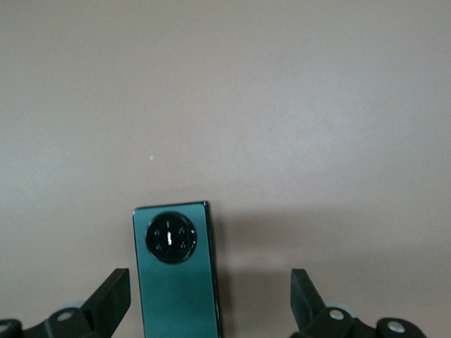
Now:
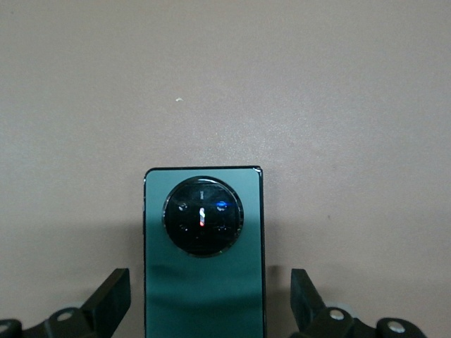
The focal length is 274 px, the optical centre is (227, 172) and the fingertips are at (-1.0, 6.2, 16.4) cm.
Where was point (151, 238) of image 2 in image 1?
[140, 253]
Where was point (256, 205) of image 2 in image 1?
[204, 229]
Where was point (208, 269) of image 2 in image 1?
[176, 272]
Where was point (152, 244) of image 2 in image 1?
[141, 257]
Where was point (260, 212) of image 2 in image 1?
[207, 233]
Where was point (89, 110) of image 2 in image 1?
[93, 170]
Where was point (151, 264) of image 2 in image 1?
[141, 270]
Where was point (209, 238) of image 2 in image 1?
[175, 252]
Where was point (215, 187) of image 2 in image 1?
[177, 218]
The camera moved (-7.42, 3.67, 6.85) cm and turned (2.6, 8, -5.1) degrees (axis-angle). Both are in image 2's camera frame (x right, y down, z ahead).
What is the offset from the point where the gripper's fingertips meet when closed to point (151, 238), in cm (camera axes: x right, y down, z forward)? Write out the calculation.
Same point in image 1: (140, 253)
Lens distortion: small
Corrected for the turn = (140, 253) rotated by (-2.6, -8, 5.1) degrees = (86, 262)
Parallax in x = 86 - 151 = -65 px
Pixels from centre = 86 - 227 = -141 px
Depth = (focal length · move right - pixels from centre · move ahead) / parallax = (274 · (-7.42) - (-141) · 6.85) / (-65) = (-2033.08 - (-965.85)) / (-65) = -1067.23 / (-65) = 16.4 cm
Right of the camera = (x - centre x) · depth / focal length = (151 - 227) · 16.4 / 274 = -4.5 cm
Down from the camera = (y - centre y) · depth / focal length = (238 - 172) · 16.4 / 274 = 4.0 cm
Offset = (right, down, depth) - fingertips = (-4.5, 4.0, 16.4) - (-1.0, 6.2, 16.4) = (-3.5, -2.2, 0.0) cm
If I closed now, would that point be between the fingertips? no
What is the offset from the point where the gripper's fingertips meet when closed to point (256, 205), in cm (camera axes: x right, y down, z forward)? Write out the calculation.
Same point in image 1: (204, 229)
Lens distortion: small
Corrected for the turn = (204, 229) rotated by (-2.6, -8, 5.1) degrees = (159, 240)
Parallax in x = 159 - 256 = -97 px
Pixels from centre = 159 - 227 = -68 px
Depth = (focal length · move right - pixels from centre · move ahead) / parallax = (274 · (-7.42) - (-68) · 6.85) / (-97) = (-2033.08 - (-465.8)) / (-97) = -1567.28 / (-97) = 16.2 cm
Right of the camera = (x - centre x) · depth / focal length = (256 - 227) · 16.2 / 274 = 1.7 cm
Down from the camera = (y - centre y) · depth / focal length = (205 - 172) · 16.2 / 274 = 2.0 cm
Offset = (right, down, depth) - fingertips = (1.7, 2.0, 16.2) - (-1.0, 6.2, 16.4) = (2.7, -4.2, -0.2) cm
If I closed now, would that point be between the fingertips? no
